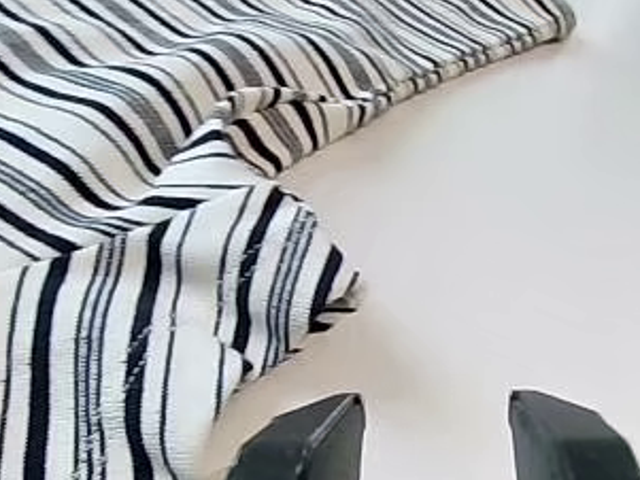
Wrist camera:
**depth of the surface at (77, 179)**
18.8cm

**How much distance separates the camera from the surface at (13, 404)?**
14.1cm

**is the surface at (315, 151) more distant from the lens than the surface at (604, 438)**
yes

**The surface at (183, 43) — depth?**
23.9cm

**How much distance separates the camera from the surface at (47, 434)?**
13.8cm

